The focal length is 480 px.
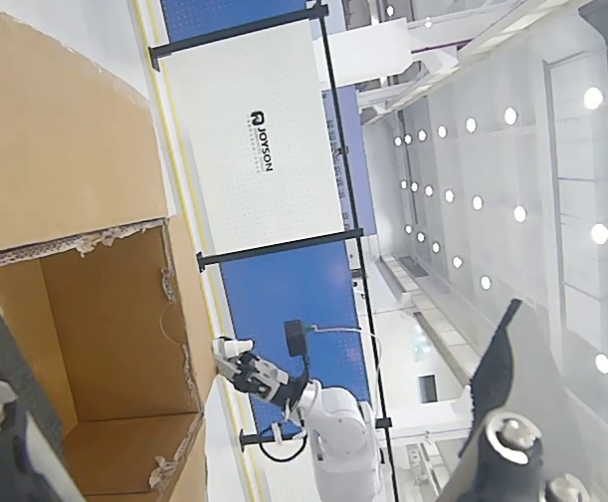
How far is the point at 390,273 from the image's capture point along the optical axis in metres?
7.708

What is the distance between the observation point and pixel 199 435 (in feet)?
1.588

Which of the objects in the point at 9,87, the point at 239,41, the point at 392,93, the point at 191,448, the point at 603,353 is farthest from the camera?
the point at 392,93

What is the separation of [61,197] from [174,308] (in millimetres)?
265

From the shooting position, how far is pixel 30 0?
1.742 meters

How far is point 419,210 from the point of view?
783.3cm

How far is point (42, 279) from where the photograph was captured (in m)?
0.499

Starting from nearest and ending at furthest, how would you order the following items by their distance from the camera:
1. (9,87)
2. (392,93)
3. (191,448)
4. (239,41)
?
(9,87)
(191,448)
(239,41)
(392,93)

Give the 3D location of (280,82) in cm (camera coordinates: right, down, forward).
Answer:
(-15.3, -105.5, 304.8)

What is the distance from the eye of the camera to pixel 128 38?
2771mm

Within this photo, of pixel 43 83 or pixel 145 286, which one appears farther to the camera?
pixel 145 286

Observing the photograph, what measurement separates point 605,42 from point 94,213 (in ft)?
19.340

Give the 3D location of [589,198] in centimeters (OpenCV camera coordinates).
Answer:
(302.2, -54.9, 529.9)

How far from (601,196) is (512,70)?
1968 mm

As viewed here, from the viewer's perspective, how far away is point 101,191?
30.9 cm

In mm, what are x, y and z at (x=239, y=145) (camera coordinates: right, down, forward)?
(-426, -685, 3145)

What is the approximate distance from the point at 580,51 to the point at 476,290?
355.4cm

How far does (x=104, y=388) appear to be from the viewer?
1.699 ft

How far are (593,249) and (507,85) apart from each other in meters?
2.301

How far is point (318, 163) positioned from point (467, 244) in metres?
5.040

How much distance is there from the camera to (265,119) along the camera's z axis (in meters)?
3.103

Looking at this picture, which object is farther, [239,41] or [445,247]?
[445,247]

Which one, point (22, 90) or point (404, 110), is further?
point (404, 110)
